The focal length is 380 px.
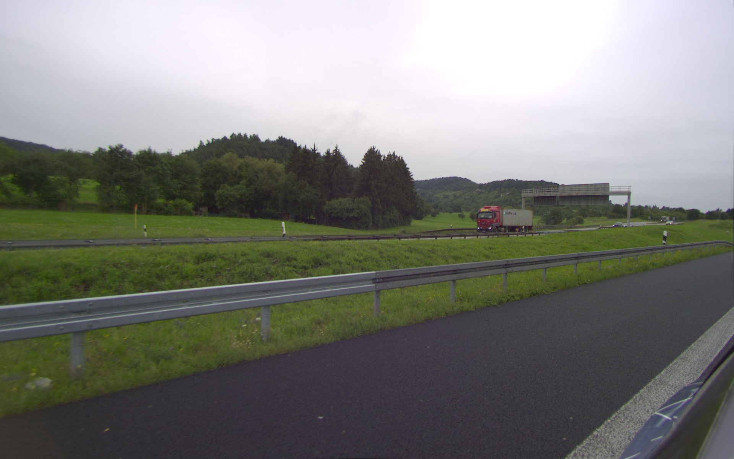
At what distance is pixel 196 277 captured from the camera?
25.6 ft

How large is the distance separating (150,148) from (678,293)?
240 ft

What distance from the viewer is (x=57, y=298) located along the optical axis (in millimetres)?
6172

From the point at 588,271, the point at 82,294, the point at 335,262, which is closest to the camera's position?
the point at 82,294

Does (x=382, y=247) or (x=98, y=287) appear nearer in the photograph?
(x=98, y=287)

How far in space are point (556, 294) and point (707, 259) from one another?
15353mm

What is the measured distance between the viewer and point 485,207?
5475cm

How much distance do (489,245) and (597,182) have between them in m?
71.3

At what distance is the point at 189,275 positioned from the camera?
791 cm

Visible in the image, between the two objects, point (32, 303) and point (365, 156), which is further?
point (365, 156)

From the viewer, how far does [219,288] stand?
25.2ft

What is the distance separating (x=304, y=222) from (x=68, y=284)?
6237 cm

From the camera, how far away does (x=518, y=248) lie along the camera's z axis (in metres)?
17.3

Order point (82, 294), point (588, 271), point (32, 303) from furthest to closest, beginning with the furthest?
point (588, 271) → point (82, 294) → point (32, 303)

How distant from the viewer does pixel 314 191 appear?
75.5 metres

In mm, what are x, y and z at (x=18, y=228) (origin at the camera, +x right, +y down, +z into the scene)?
(-25877, 222, 28602)

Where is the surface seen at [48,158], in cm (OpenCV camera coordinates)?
(-4008, -813, 4847)

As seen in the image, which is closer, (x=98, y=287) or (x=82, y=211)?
(x=98, y=287)

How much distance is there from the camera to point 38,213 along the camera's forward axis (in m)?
40.6

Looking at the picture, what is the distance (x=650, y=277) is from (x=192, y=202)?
7948 centimetres

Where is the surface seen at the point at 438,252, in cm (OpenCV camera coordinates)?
(277, 94, 1376)

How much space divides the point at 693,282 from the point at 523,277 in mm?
4953

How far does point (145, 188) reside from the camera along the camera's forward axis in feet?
188
